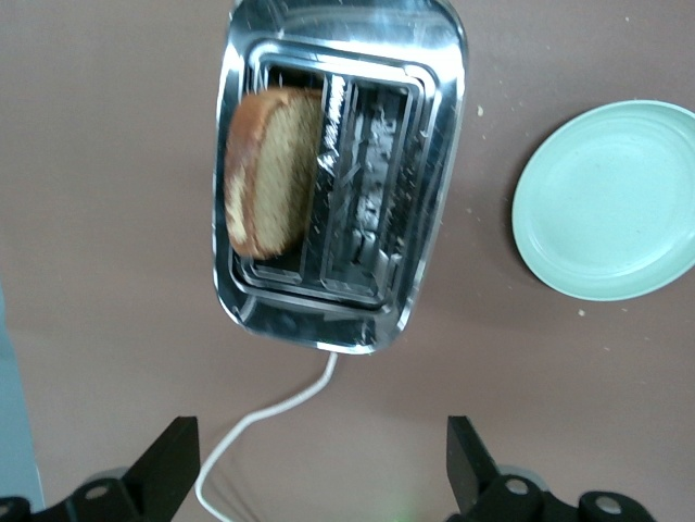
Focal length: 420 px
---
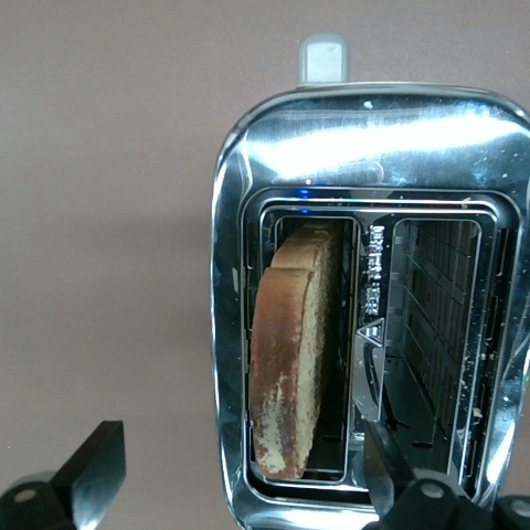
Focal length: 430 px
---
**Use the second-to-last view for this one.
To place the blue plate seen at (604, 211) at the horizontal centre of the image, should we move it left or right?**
Left.

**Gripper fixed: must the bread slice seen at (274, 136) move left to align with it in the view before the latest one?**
No.

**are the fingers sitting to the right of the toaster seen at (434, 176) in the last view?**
No.

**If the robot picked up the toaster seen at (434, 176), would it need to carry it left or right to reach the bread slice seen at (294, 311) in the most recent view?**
Left.

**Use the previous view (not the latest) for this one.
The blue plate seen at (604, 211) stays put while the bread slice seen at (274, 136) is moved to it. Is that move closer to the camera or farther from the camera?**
Farther.

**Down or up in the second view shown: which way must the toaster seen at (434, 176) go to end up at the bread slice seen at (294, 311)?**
Down.

